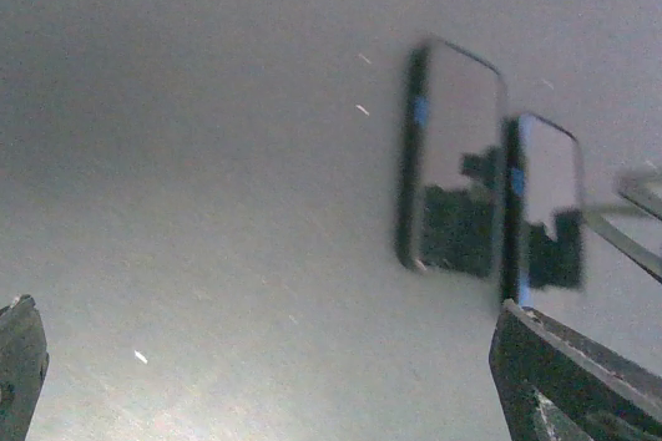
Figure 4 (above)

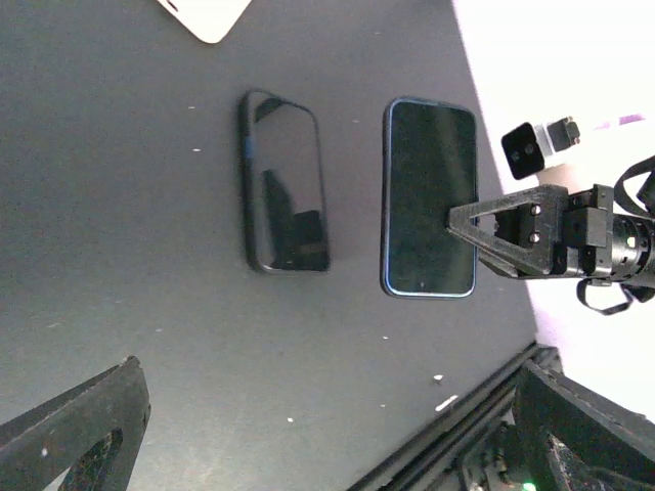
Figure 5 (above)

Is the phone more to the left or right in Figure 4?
Right.

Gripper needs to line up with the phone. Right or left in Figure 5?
Right.

